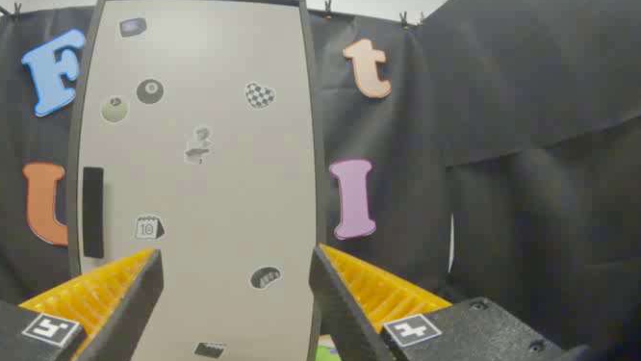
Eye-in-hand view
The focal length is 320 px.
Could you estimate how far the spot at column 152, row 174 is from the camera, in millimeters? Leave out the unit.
390
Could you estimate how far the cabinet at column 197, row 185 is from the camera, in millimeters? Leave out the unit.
412
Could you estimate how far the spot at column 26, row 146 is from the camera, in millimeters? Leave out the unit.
800
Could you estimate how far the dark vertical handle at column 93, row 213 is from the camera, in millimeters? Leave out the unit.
334
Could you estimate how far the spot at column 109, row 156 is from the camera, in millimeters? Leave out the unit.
368
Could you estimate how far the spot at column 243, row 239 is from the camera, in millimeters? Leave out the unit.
434
